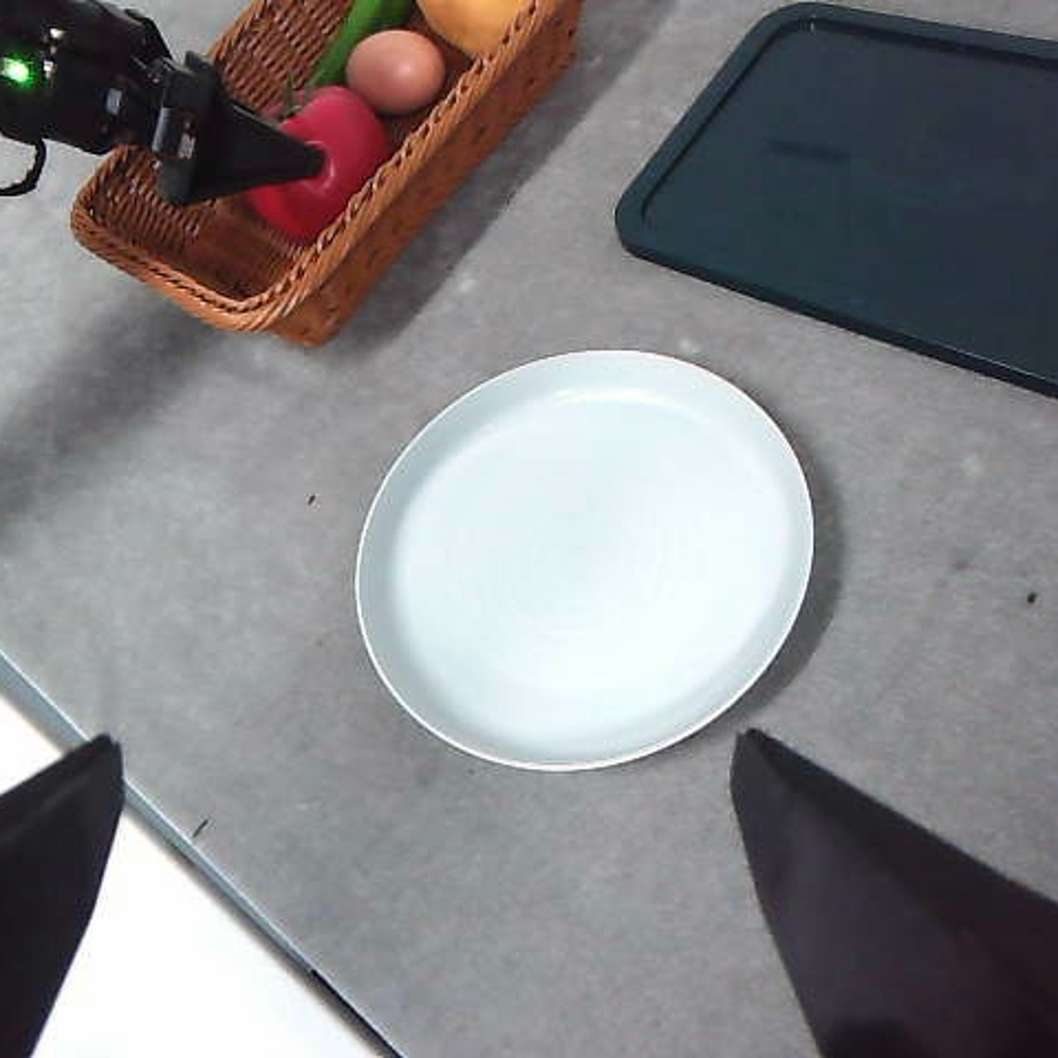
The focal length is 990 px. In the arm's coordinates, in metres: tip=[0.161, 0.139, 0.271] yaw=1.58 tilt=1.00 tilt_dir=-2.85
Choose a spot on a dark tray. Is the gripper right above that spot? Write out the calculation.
Dark tray: pixel (891, 177)
Where the gripper would land: (739, 1015)
Offset right in the image ≈ 0.120 m
Offset up in the image ≈ 0.326 m
Image right, in the arm's axes = (cos(yaw), sin(yaw)) = (cos(1.58), sin(1.58)) = (-0.009, 1.000)
Image up, in the arm's axes = (-sin(yaw), cos(yaw)) = (-1.000, -0.009)
Move = offset right × image right + offset up × image up = 0.120 × (-0.009, 1.000) + 0.326 × (-1.000, -0.009) = (-0.327, 0.117) m
New position = tip + move = (0.161, 0.139) + (-0.327, 0.117) = (-0.166, 0.256) m
Distance to move = √((-0.327)² + 0.117²) = 0.347 m
Lined up (within 0.02 m)? 0.347 ≥ 0.02, so no
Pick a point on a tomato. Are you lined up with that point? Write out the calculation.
Tomato: pixel (333, 122)
Where the gripper would land: (739, 1015)
Offset right in the image ≈ -0.118 m
Offset up in the image ≈ 0.392 m
Image right, in the arm's axes = (cos(yaw), sin(yaw)) = (cos(1.58), sin(1.58)) = (-0.009, 1.000)
Image up, in the arm's axes = (-sin(yaw), cos(yaw)) = (-1.000, -0.009)
Move = offset right × image right + offset up × image up = -0.118 × (-0.009, 1.000) + 0.392 × (-1.000, -0.009) = (-0.391, -0.122) m
New position = tip + move = (0.161, 0.139) + (-0.391, -0.122) = (-0.230, 0.017) m
Distance to move = √((-0.391)² + (-0.122)²) = 0.410 m
Lined up (within 0.02 m)? 0.410 ≥ 0.02, so no
